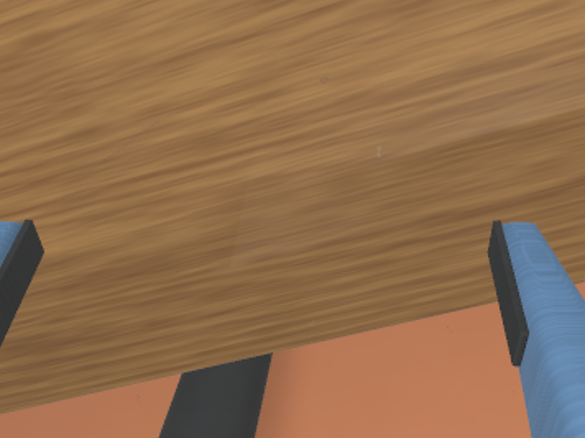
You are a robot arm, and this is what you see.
Which object lies further away from the lens, point column 91, row 289 or point column 345, row 407?
Point column 345, row 407.
what depth is point column 104, row 94 at
A rough figure will do.
26 centimetres.
How far does point column 189, row 327 lie from the point of view of this shot? A rough figure will do.
31 centimetres.
Tell which is farther away: point column 363, row 337 or point column 204, row 323.
Point column 363, row 337.
How far away does point column 268, row 389 sit from the point where this was shot? A rough figure will do.
80 centimetres.
Length of the straight line joining point column 204, row 323 and point column 104, row 94? A rough figure will do.
11 centimetres.
Estimate the true distance between point column 268, row 389 and point column 363, row 337. A rough figure will do.
12 centimetres.
